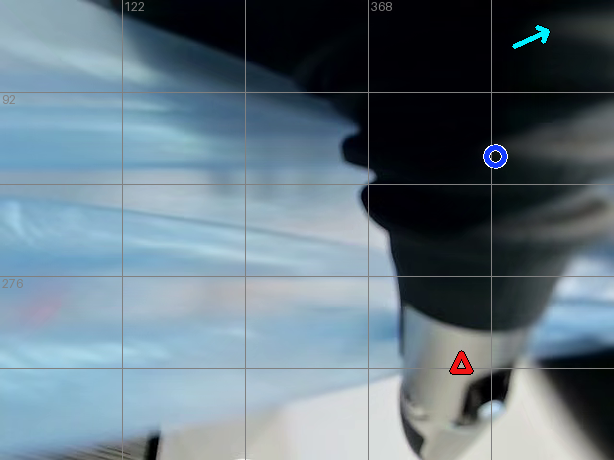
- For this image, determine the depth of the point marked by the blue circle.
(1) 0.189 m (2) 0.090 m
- 2
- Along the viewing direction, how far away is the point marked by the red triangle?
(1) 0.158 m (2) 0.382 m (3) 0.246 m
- 1
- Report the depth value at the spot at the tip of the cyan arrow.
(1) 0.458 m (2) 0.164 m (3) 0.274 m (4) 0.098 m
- 4
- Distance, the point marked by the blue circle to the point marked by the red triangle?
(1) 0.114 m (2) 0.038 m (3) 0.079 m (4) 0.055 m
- 1
